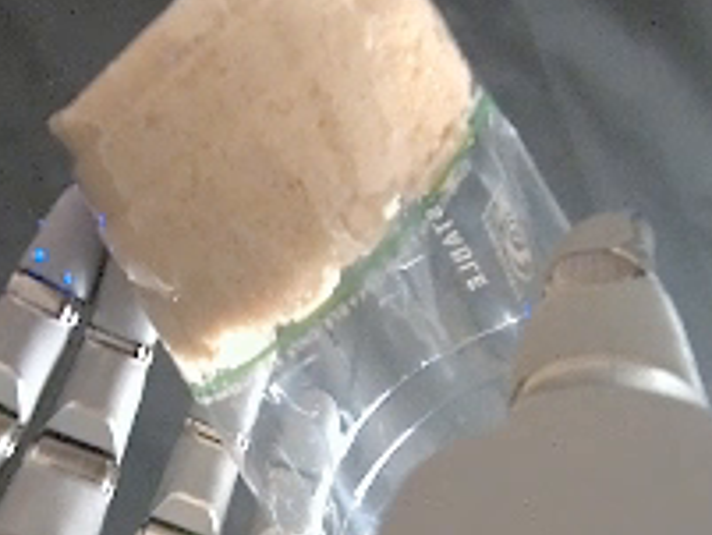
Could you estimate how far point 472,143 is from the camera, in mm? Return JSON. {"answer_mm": 119}
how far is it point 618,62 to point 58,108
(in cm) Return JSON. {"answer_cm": 51.8}
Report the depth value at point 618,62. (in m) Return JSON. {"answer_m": 0.804}
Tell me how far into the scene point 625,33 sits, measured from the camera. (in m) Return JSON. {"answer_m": 0.809}
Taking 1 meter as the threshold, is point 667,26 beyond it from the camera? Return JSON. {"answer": false}
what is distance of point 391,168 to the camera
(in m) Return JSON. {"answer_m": 0.113}
